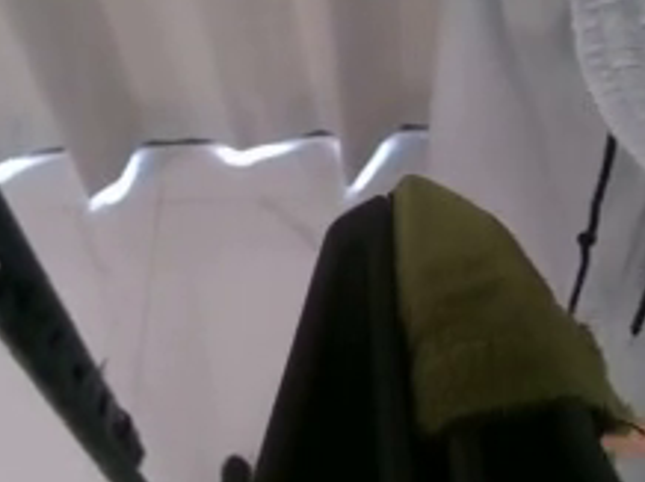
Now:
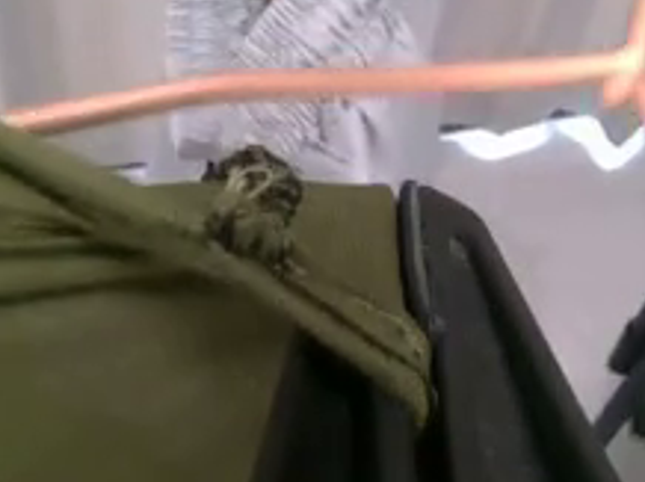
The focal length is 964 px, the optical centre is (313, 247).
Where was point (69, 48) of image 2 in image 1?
[401, 2]
